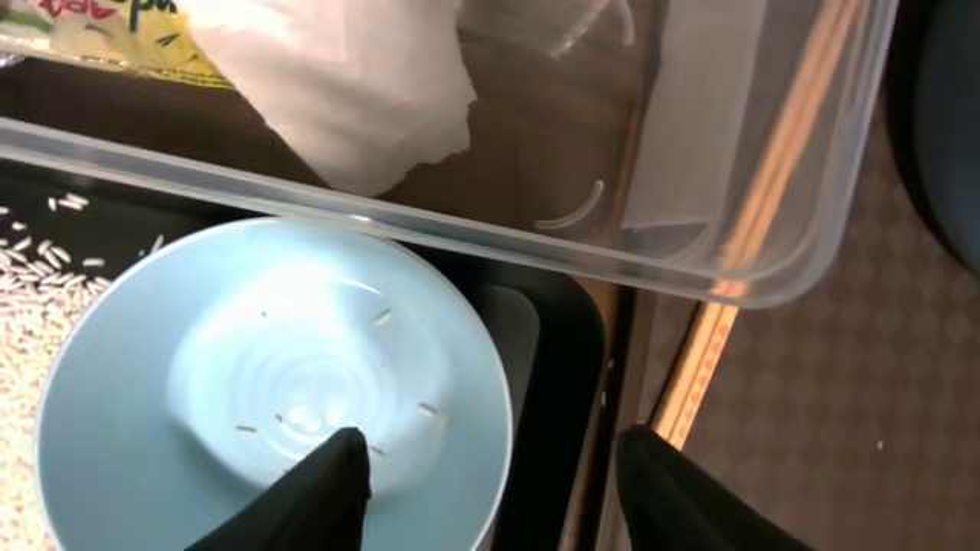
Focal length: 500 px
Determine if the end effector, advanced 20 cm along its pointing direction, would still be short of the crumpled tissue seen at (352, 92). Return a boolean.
false
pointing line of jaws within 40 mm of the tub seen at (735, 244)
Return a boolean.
false
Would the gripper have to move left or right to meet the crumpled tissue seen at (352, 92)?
left
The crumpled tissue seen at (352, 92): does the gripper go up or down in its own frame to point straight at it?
up
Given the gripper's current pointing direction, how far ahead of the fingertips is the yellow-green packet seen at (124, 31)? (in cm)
10.0
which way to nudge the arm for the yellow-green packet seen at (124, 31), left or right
left
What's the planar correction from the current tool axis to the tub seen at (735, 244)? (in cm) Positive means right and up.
5.7, 2.8
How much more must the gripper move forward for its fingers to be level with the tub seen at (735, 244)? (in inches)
1.4
